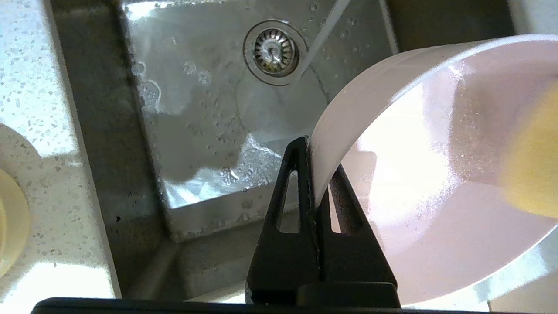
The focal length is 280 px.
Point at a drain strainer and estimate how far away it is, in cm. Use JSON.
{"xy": [276, 49], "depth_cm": 50.2}
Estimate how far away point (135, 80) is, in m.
0.448
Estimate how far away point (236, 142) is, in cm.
47.7
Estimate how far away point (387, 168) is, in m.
0.180
